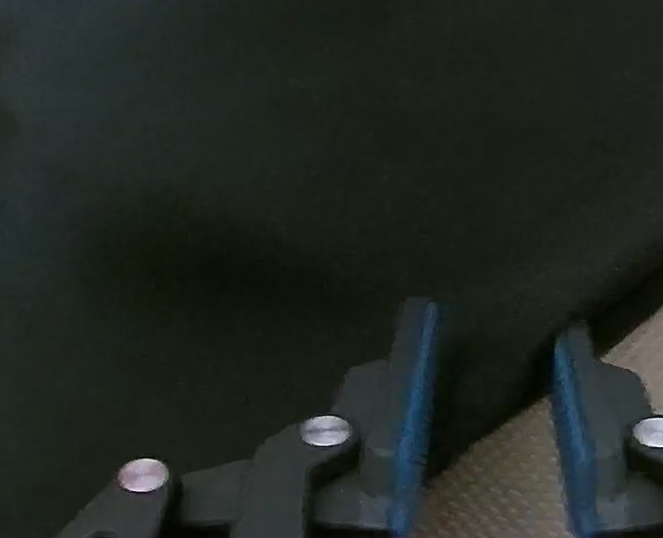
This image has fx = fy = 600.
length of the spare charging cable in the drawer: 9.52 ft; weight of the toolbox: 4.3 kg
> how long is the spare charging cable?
the spare charging cable is 9.52 ft long.
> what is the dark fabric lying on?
it's lying on a tan, textured surface.
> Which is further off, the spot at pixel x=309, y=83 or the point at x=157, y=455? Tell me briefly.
The spot at pixel x=309, y=83 is further.
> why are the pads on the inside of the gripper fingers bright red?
they aren't red, the pads on the gripper fingers are blue.
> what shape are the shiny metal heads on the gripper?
they're round, like little discs.
